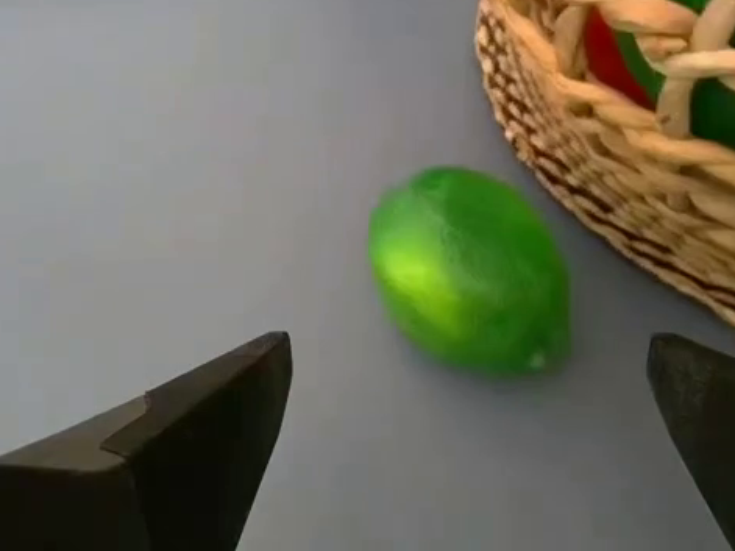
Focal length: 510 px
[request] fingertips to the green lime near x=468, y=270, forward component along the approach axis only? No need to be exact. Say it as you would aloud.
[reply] two centimetres
